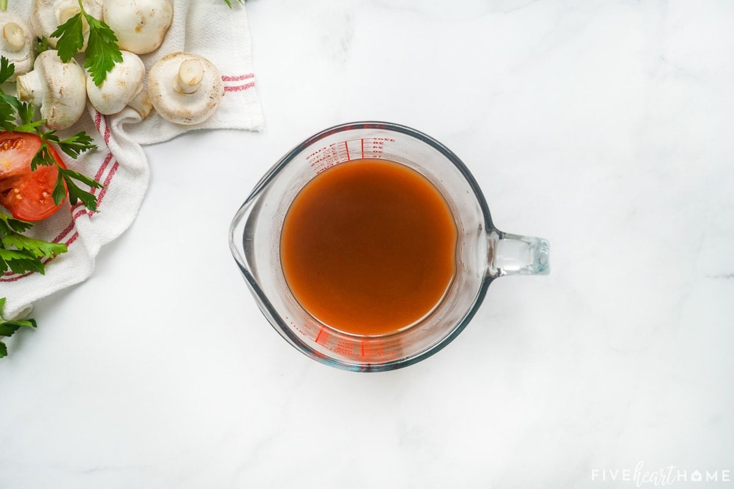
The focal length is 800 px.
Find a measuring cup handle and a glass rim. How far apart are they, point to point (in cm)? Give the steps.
Measuring cup handle: at (517, 255), depth ≈ 38.0 cm
Glass rim: at (276, 315), depth ≈ 38.1 cm
Offset across the image ≈ 11.7 cm
Depth offset = 38.1 - 38.0 = 0.1 cm
Total distance = sqrt(offset across the image^2 + depth offset^2) = sqrt(11.7^2 + 0.1^2) = 11.7 cm
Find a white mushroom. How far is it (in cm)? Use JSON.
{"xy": [54, 89], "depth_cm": 42.6}
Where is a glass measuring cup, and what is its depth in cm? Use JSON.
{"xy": [471, 245], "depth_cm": 40.3}
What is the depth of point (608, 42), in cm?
46.2
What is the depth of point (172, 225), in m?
0.458
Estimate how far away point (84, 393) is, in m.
0.463
